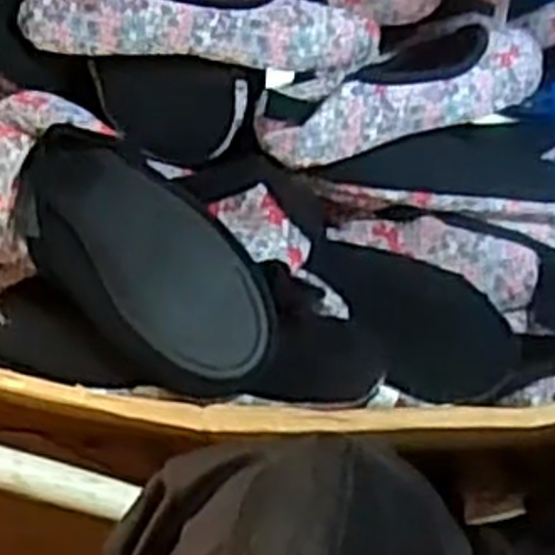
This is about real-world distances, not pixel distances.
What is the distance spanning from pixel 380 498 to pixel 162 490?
131 millimetres

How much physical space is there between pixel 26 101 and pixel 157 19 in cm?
11.1

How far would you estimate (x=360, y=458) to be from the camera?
1.240 feet

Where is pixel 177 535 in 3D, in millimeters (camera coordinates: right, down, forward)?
(-43, 110, 456)

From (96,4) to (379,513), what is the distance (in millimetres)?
484

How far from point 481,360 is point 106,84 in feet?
1.069

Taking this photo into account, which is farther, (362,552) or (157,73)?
(157,73)

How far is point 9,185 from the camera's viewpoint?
68.8 centimetres

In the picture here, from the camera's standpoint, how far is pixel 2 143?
699mm

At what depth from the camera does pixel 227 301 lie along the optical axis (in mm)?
670

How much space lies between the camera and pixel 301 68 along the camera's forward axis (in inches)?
30.15

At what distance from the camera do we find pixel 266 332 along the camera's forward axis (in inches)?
26.44

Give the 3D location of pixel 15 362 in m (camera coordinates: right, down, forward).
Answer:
(-0.170, 0.056, 0.681)

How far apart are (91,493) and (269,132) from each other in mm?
272

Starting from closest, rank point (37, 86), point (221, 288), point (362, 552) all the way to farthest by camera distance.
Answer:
point (362, 552)
point (221, 288)
point (37, 86)

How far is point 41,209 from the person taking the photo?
2.216 ft

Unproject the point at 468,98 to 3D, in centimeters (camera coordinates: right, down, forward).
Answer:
(14.2, -13.5, 80.9)

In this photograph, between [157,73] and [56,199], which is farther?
[157,73]

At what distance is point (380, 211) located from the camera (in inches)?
31.14

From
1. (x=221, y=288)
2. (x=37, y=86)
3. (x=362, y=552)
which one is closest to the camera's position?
(x=362, y=552)

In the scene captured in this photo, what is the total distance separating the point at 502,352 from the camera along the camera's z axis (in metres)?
0.731

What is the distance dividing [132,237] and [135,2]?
179 millimetres
